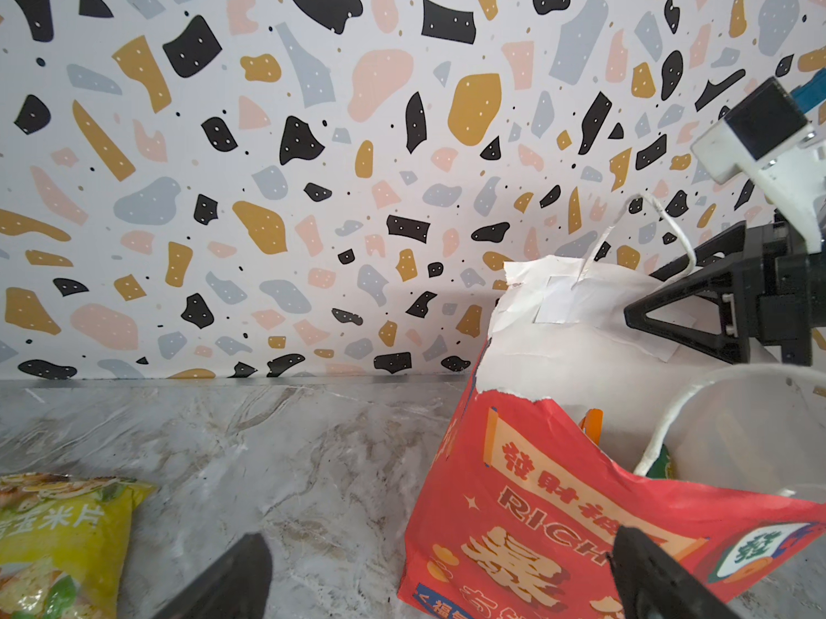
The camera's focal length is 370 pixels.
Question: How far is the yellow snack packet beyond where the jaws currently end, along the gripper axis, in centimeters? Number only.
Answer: 10.2

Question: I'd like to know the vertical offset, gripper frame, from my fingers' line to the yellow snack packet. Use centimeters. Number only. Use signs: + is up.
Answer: -14.6

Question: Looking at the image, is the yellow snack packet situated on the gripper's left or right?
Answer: left

